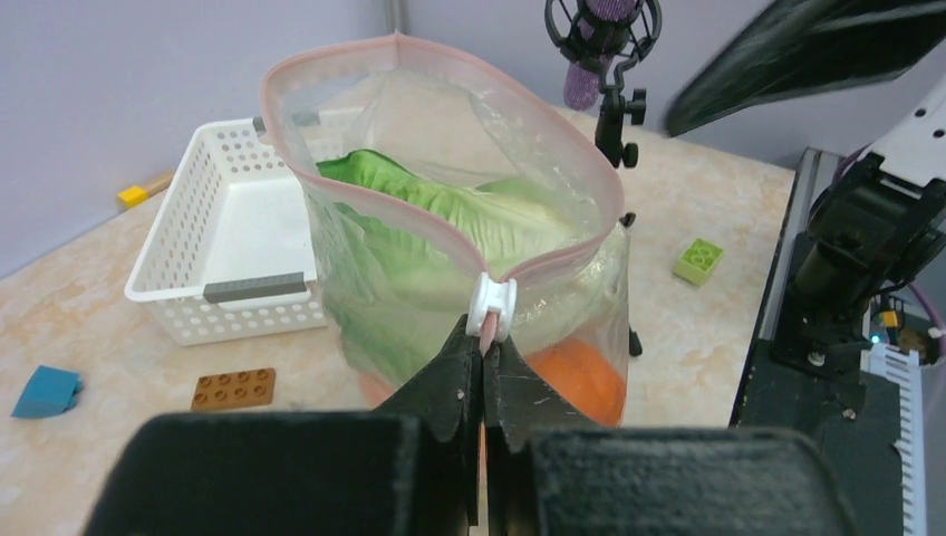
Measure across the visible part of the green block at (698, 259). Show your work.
True size ≈ 5.0 cm
Edges: (686, 281), (709, 242)
Size in pixels = √((709 - 686)² + (281 - 242)²) = 45 px
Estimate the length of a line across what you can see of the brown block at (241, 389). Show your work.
True size ≈ 6.6 cm
Edges: (193, 394), (274, 386)
Size in pixels = √((274 - 193)² + (394 - 386)²) = 81 px
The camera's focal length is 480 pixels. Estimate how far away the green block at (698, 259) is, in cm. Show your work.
Distance from the camera = focal length · true size / size in pixels = 480 · 5.0 / 45 = 53.3 cm
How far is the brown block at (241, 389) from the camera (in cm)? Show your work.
Distance from the camera = focal length · true size / size in pixels = 480 · 6.6 / 81 = 39.1 cm
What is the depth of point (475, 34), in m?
0.847
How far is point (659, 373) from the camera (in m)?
0.432
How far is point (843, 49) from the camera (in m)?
0.126
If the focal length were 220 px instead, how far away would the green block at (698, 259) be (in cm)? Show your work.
Distance from the camera = focal length · true size / size in pixels = 220 · 5.0 / 45 = 24.4 cm
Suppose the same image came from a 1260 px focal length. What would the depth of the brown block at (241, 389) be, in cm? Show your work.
Distance from the camera = focal length · true size / size in pixels = 1260 · 6.6 / 81 = 102.7 cm
